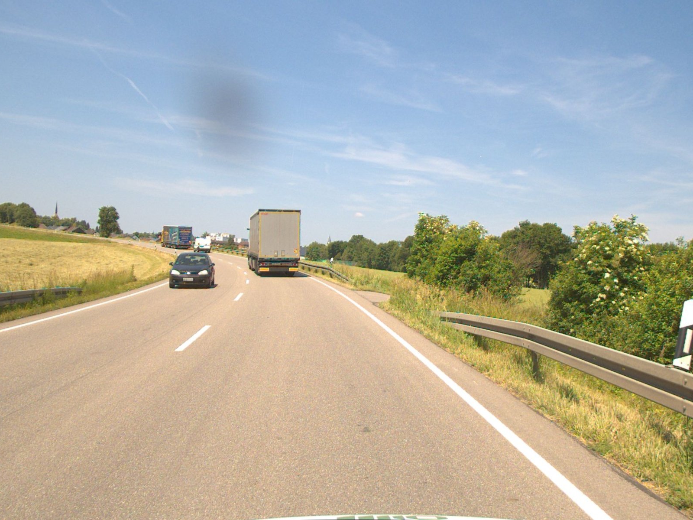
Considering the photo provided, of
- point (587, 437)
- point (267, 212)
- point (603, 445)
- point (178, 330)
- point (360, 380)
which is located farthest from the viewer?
point (267, 212)

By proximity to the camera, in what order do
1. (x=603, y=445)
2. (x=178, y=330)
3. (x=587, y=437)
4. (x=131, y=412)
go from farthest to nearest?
(x=178, y=330) → (x=131, y=412) → (x=587, y=437) → (x=603, y=445)

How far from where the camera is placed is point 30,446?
5671 mm

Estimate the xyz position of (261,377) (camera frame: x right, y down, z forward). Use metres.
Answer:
(-1.07, 1.41, 8.89)

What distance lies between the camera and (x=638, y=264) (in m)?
19.0

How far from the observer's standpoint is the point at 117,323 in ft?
51.3

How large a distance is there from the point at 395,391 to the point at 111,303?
614 inches

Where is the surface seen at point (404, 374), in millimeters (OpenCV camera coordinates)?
(759, 1425, 9129)

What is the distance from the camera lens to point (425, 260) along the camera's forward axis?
3454 centimetres

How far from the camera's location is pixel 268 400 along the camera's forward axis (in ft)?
24.8

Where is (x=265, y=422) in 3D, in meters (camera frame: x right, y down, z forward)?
(-0.76, 1.45, 6.54)

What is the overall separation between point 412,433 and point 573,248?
1440 centimetres

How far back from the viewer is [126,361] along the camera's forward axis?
10072 millimetres

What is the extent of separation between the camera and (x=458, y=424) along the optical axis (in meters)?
6.44

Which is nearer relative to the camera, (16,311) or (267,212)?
(16,311)

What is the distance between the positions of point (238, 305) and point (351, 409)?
14.1 m

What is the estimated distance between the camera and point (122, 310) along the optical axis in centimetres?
1907

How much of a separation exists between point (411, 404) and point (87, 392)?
3.60 meters

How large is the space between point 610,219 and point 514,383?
12730 millimetres

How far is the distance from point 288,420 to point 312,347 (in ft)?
16.8

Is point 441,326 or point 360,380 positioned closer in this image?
point 360,380

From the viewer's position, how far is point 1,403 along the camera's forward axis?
7.25m

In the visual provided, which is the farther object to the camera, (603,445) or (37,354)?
(37,354)
